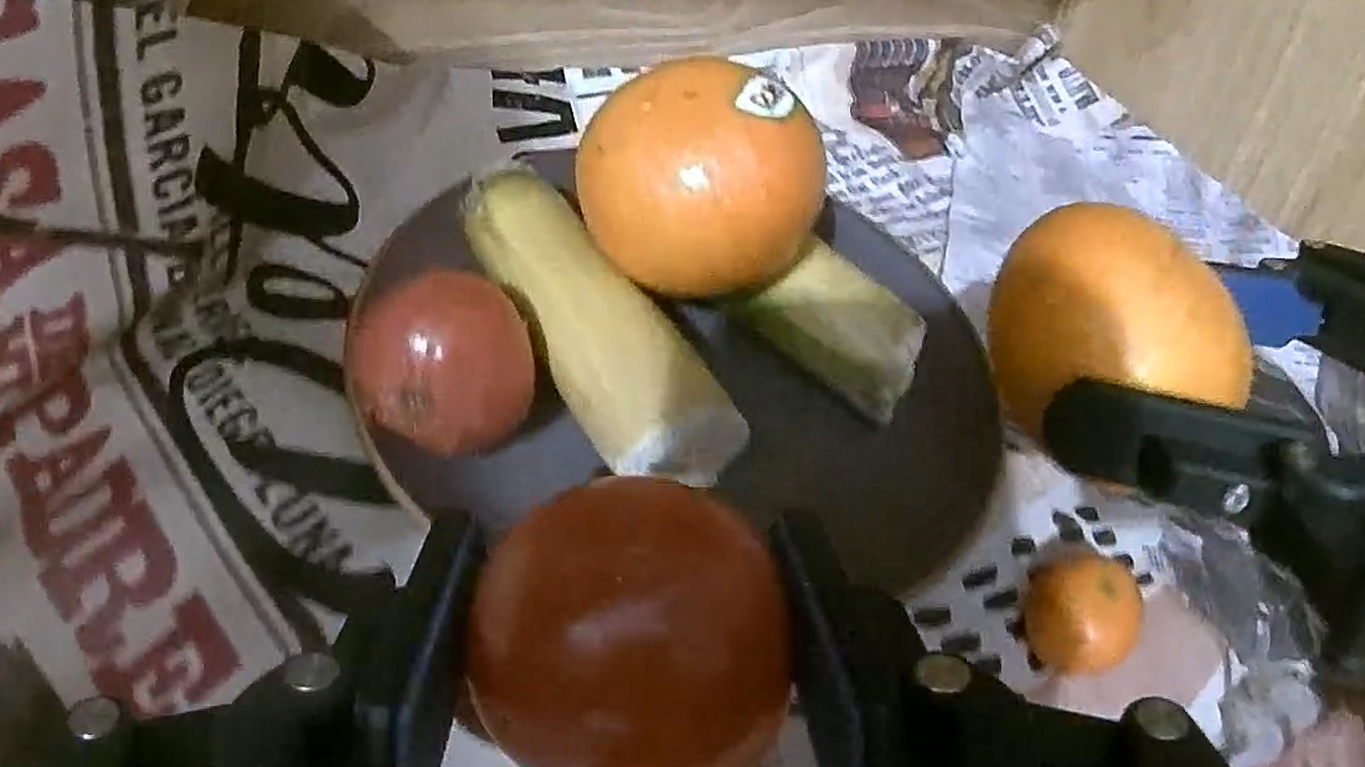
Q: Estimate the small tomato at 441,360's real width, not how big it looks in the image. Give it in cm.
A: ~4.5 cm
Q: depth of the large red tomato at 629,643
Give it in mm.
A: ~87 mm
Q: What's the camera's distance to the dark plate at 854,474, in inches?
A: ~8.1 in
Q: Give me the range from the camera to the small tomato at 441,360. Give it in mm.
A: ~170 mm
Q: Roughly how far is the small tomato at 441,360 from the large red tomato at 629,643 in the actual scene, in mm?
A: ~99 mm
